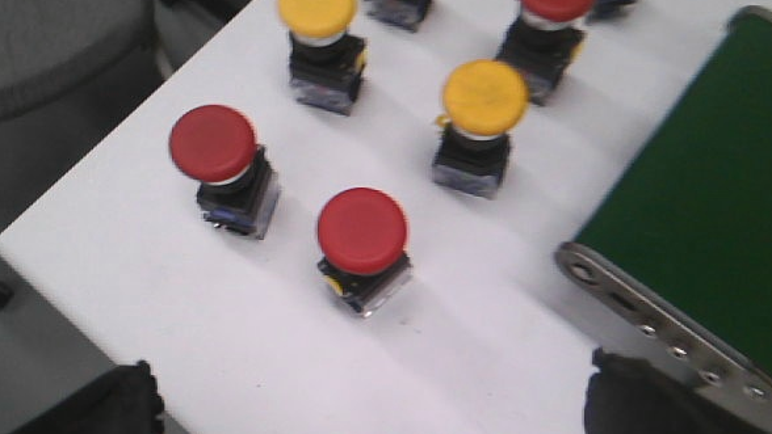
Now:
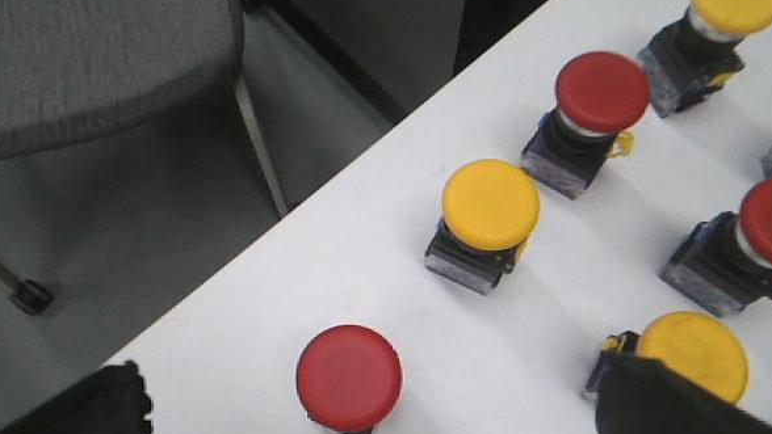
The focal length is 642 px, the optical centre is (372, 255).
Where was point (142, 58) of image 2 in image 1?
[58, 30]
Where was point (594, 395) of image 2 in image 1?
[440, 170]
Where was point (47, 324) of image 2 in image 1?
[12, 318]
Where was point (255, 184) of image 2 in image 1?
hidden
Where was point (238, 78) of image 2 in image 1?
[157, 50]
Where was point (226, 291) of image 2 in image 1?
[127, 143]
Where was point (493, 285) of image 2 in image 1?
[349, 98]
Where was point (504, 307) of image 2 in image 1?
[367, 124]
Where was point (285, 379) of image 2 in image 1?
[186, 204]
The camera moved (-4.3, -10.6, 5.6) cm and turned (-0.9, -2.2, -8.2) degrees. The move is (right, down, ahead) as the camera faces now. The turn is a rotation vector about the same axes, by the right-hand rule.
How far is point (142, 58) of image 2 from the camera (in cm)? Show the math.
In image 1: (58, 30)
Lens distortion: small
With the camera's turn undone = (58, 30) rotated by (0.9, 2.2, 8.2) degrees = (121, -18)
Disparity in y = -18 - 58 = -76 px
Pixels from centre = -18 - 255 = -273 px
Depth = (focal length * move down - pixels from centre * move ahead) / disparity = (642 * (-10.6) - (-273) * 5.6) / (-76) = (-6805.2 - (-1528.8)) / (-76) = -5276.4 / (-76) = 69.4 cm
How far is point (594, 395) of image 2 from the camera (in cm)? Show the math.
In image 1: (440, 170)
Lens distortion: small
With the camera's turn undone = (440, 170) rotated by (0.9, 2.2, 8.2) degrees = (477, 172)
Disparity in y = 172 - 395 = -223 px
Pixels from centre = 172 - 255 = -83 px
Depth = (focal length * move down - pixels from centre * move ahead) / disparity = (642 * (-10.6) - (-83) * 5.6) / (-223) = (-6805.2 - (-464.8)) / (-223) = -6340.4 / (-223) = 28.4 cm
